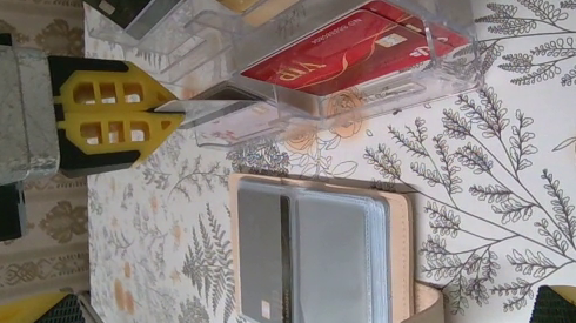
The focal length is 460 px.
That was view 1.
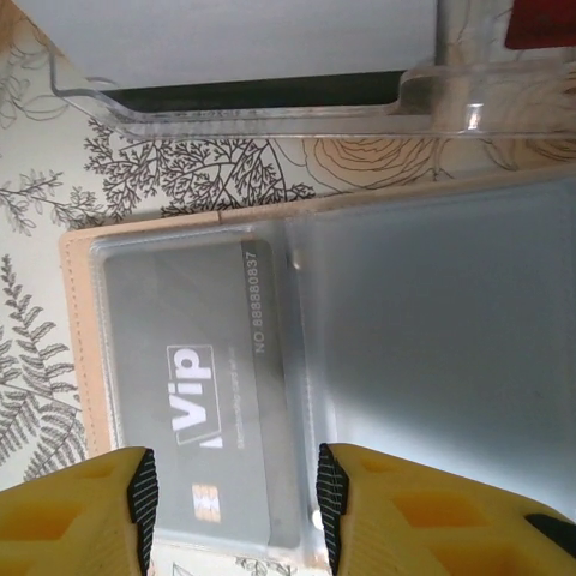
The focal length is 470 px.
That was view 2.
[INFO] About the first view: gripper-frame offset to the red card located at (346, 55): right 2 cm, up 2 cm and forward 13 cm
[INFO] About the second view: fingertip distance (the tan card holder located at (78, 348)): 9 cm
